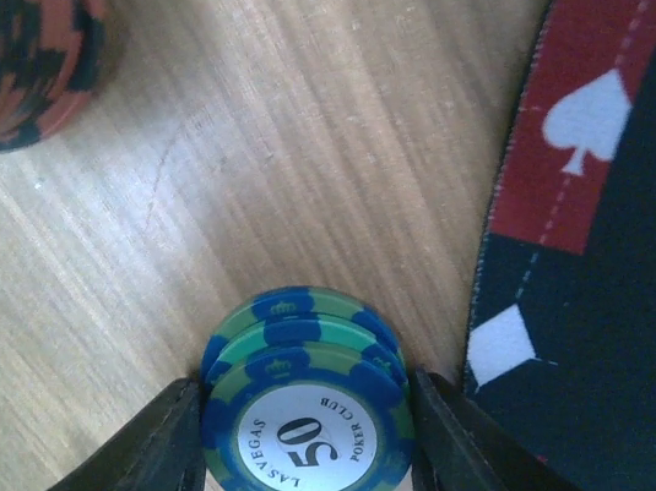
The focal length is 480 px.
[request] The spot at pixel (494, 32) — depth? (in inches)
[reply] roughly 3.0 inches
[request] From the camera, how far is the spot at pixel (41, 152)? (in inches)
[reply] roughly 3.1 inches
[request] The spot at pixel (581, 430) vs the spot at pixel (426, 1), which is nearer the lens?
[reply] the spot at pixel (426, 1)
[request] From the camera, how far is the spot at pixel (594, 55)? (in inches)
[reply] roughly 2.9 inches
